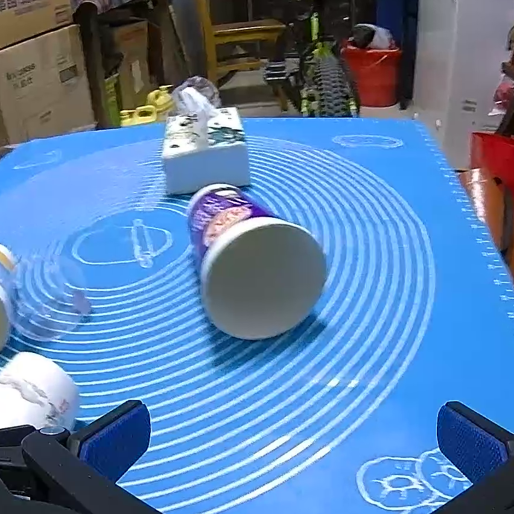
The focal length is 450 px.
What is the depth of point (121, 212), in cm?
43.5
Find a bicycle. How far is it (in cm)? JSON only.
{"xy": [320, 88], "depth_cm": 77.6}
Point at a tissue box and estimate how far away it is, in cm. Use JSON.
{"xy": [196, 161], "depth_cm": 43.2}
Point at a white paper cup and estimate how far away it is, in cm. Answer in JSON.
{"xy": [263, 271], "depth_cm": 26.8}
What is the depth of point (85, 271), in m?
0.361
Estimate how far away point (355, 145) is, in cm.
54.5
